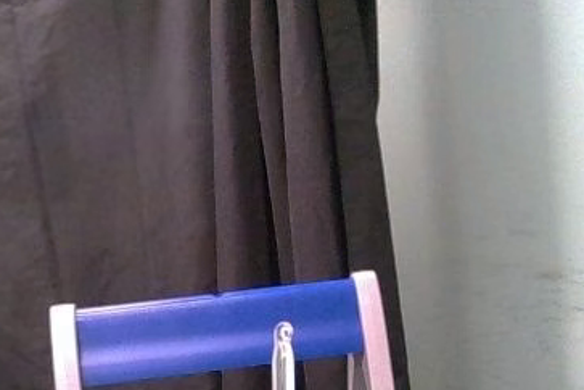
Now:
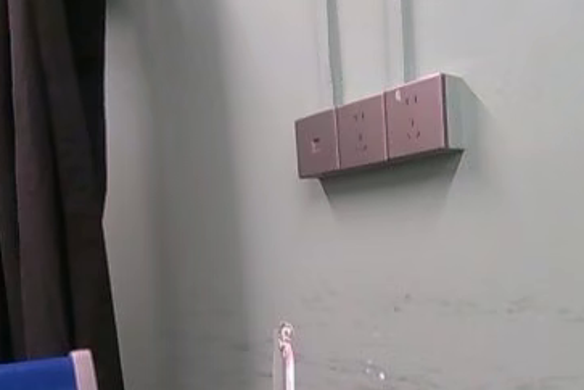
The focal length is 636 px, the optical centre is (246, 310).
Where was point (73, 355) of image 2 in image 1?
[354, 276]
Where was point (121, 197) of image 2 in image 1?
[393, 108]
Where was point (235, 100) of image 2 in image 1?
out of view
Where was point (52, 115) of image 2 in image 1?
[319, 6]
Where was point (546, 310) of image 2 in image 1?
out of view
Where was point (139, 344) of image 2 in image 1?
[413, 274]
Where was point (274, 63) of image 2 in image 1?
out of view
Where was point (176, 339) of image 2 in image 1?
[459, 267]
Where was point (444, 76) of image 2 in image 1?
out of view
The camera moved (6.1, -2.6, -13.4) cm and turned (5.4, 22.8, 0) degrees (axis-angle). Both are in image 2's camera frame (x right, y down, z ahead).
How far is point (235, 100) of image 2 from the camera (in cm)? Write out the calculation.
Match in image 1: out of view, so can't triangulate
Estimated depth ≈ 111.1 cm
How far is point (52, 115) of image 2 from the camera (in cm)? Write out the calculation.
Match in image 1: (319, 6)
Lens distortion: small
Without the rotation = (319, 6) rotated by (-5.4, -22.8, 0) degrees = (63, 68)
Shift in y = 68 - 115 = -47 px
Pixels from centre = 68 - 310 = -242 px
Depth = (focal length × move down - pixels from centre × move ahead) / shift = (636 × (-2.6) - (-242) × (-13.4)) / (-47) = (-1653.6 - 3242.8) / (-47) = -4896.4 / (-47) = 104.2 cm
